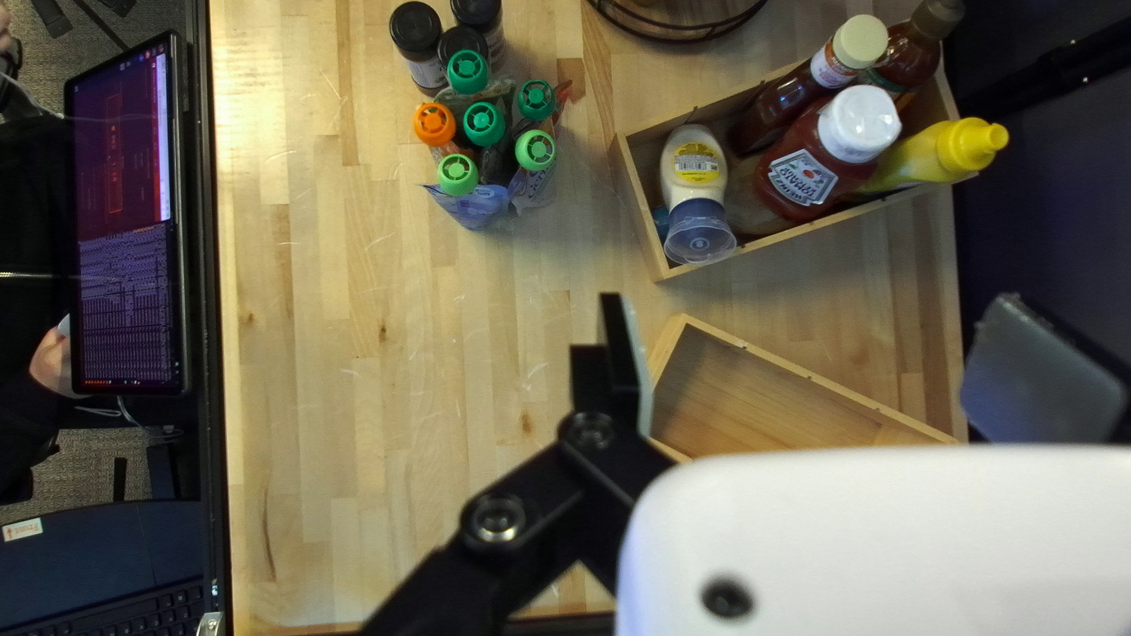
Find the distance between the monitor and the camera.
Its depth is about 25.5 in.

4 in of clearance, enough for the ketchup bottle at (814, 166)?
Yes.

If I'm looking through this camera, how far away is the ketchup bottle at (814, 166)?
The camera is 19.7 in from the ketchup bottle at (814, 166).

